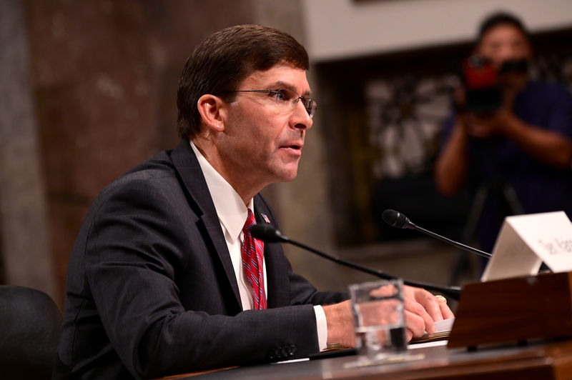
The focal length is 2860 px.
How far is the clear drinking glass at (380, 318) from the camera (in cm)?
355.5
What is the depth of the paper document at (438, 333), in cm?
383.9
